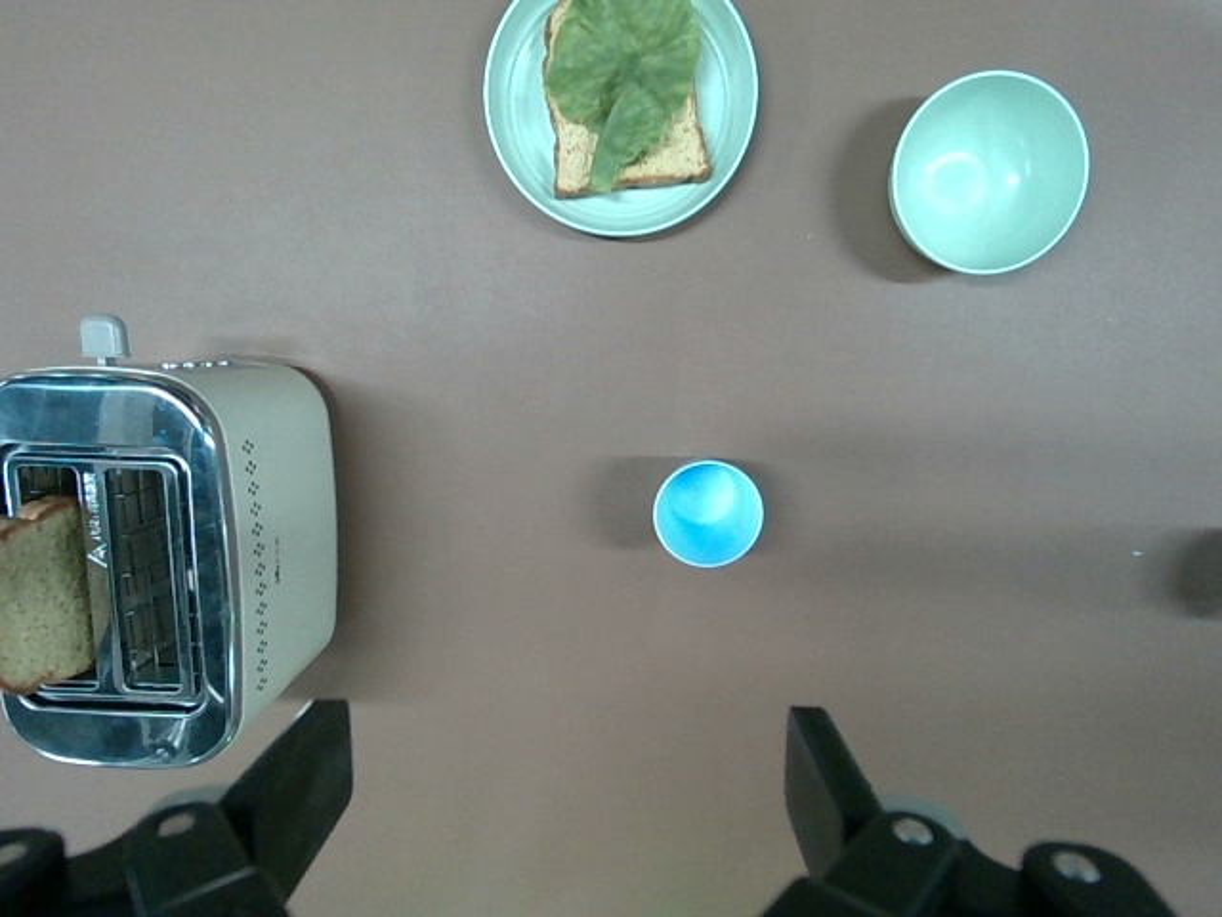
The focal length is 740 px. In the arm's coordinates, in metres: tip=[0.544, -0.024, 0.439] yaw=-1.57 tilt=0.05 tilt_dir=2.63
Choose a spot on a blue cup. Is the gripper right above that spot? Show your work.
Blue cup: at (707, 507)
Spot straight below the gripper: (617, 473)
Error right in the image ≈ 0.072 m
Error up in the image ≈ -0.028 m
Image right, in the arm's axes = (cos(yaw), sin(yaw)) = (cos(-1.57), sin(-1.57)) = (0.001, -1.000)
Image up, in the arm's axes = (-sin(yaw), cos(yaw)) = (1.000, 0.001)
Move = error right × image right + error up × image up = 0.072 × (0.001, -1.000) + (-0.028) × (1.000, 0.001) = (-0.028, -0.072) m
Target = tip + move = (0.544, -0.024) + (-0.028, -0.072) = (0.516, -0.096) m
Distance to move = √((-0.028)² + (-0.072)²) = 0.077 m
Lined up (within 0.02 m)? 0.077 ≥ 0.02, so no
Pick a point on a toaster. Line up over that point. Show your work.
Toaster: at (197, 463)
Spot straight below the gripper: (617, 473)
Error right in the image ≈ -0.240 m
Error up in the image ≈ 0.035 m
Image right, in the arm's axes = (cos(yaw), sin(yaw)) = (cos(-1.57), sin(-1.57)) = (0.001, -1.000)
Image up, in the arm's axes = (-sin(yaw), cos(yaw)) = (1.000, 0.001)
Move = error right × image right + error up × image up = -0.240 × (0.001, -1.000) + 0.035 × (1.000, 0.001) = (0.035, 0.240) m
Target = tip + move = (0.544, -0.024) + (0.035, 0.240) = (0.579, 0.216) m
Distance to move = √(0.035² + 0.240²) = 0.243 m
Lined up before moving (within 0.02 m)? 0.243 ≥ 0.02, so no
